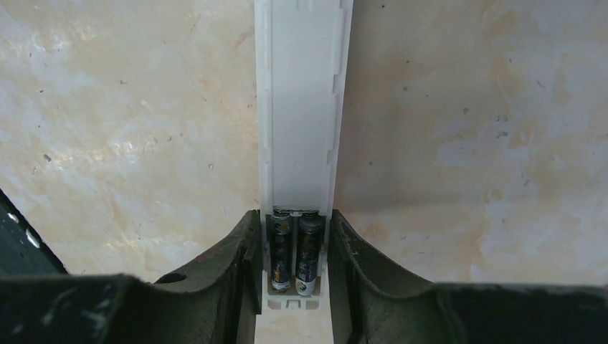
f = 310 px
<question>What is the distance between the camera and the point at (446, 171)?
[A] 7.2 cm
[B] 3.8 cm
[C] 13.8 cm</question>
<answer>C</answer>
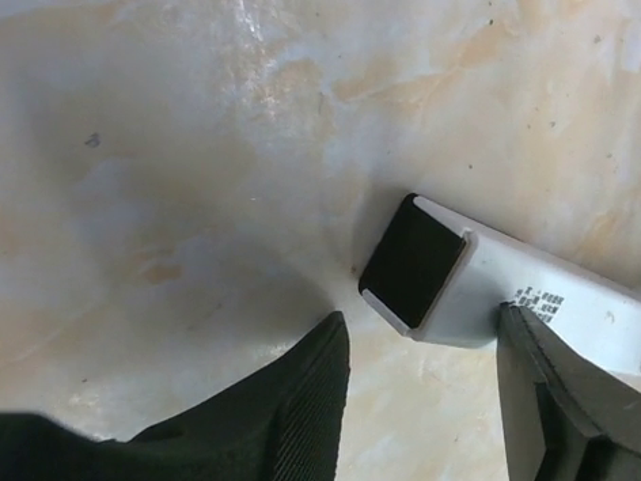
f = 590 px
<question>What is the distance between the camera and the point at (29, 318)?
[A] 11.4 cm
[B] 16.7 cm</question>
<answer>A</answer>
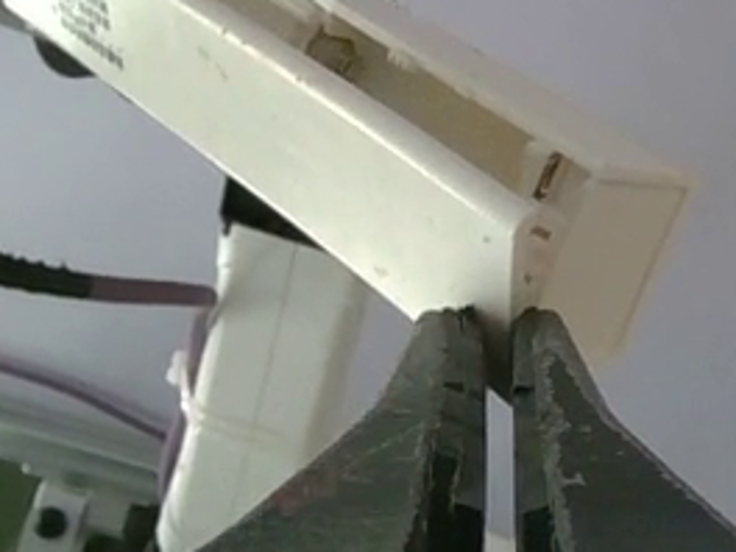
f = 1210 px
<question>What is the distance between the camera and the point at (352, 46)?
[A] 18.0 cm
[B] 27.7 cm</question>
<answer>A</answer>
